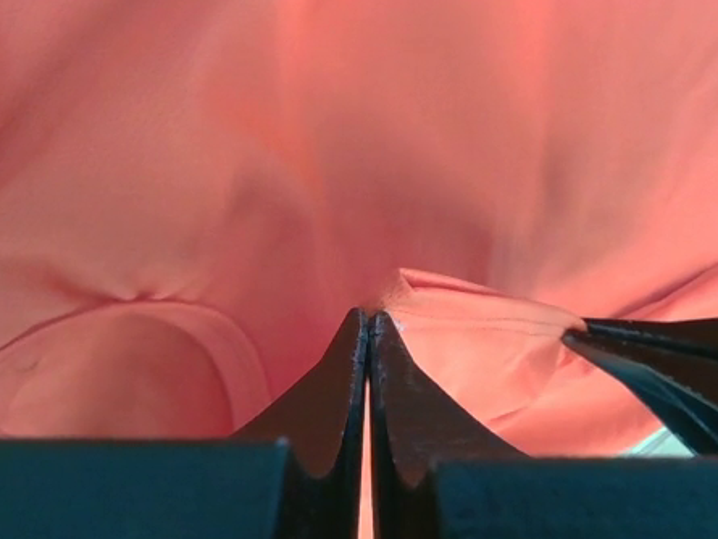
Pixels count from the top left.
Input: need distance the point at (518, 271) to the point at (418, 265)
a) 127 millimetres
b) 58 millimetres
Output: b)
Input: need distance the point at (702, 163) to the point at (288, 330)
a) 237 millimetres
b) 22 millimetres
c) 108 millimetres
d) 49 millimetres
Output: a)
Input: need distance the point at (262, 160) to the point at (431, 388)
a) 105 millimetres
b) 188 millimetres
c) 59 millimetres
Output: a)
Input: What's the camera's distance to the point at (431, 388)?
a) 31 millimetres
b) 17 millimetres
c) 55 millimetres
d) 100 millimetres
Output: d)
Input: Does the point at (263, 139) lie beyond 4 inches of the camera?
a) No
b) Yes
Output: b)
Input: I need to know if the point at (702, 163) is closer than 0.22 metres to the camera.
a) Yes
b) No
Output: b)
